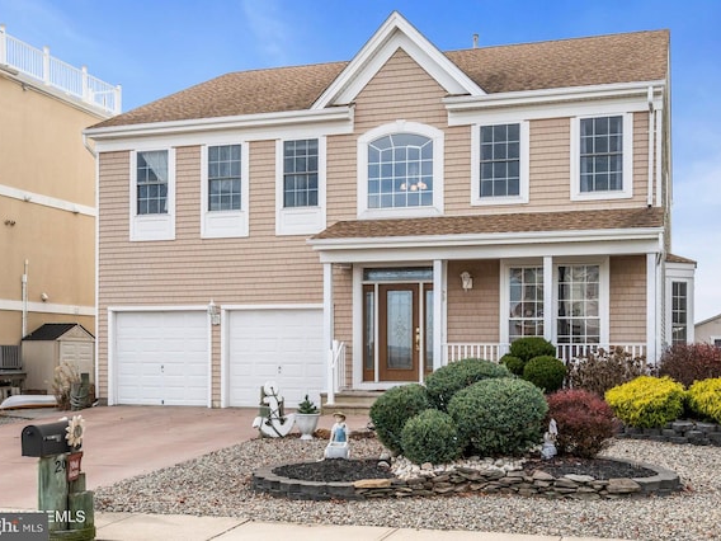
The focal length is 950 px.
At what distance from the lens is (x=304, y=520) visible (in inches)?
341

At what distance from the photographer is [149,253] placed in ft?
68.6

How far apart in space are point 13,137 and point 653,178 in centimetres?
1585

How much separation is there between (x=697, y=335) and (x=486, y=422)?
19618 millimetres

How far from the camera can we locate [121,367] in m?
21.2

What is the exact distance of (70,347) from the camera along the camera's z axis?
24.3 meters

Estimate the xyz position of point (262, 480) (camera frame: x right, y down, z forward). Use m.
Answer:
(-1.04, 2.22, 10.00)

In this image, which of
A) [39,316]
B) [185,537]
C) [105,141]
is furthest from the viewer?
[39,316]

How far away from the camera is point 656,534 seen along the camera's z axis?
7839 mm

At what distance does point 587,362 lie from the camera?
16396 millimetres

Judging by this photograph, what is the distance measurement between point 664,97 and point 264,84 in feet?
29.5

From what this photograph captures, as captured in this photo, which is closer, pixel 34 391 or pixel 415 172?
pixel 415 172

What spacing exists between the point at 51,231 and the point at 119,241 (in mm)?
5313

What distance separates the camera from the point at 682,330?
2220cm

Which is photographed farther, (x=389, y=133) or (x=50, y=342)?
(x=50, y=342)

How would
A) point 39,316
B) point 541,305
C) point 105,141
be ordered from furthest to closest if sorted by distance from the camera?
point 39,316
point 105,141
point 541,305

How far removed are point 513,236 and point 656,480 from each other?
7992 millimetres

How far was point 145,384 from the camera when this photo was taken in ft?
69.1

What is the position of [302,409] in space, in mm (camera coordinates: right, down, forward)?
(-864, 2080, 14170)

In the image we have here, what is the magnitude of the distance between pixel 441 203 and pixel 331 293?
2.82m

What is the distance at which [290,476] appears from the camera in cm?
1013

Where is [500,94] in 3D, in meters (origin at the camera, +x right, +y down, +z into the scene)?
(2.72, -3.41, 18.31)
